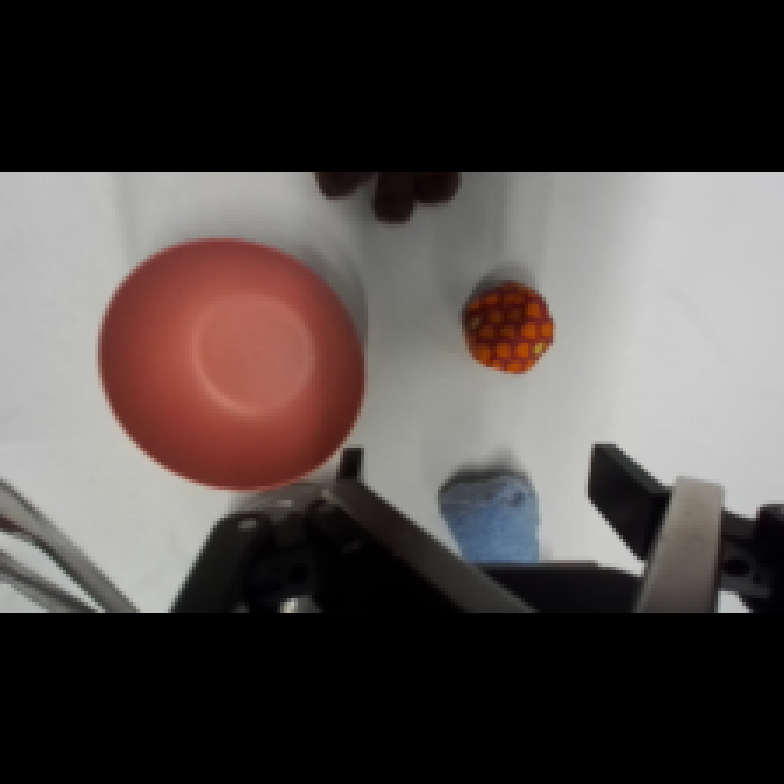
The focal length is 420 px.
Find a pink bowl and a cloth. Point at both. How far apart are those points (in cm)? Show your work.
Pink bowl: pixel (229, 362), depth ≈ 33.4 cm
Cloth: pixel (495, 519), depth ≈ 33.9 cm
Offset in the image plane ≈ 24.6 cm
Depth offset = 33.9 - 33.4 = 0.5 cm
Distance = sqrt(offset in the image plane^2 + depth offset^2) = sqrt(24.6^2 + 0.5^2) = 24.6 cm
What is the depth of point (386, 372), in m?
0.35
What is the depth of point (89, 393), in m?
0.34
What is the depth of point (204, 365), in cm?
33.2
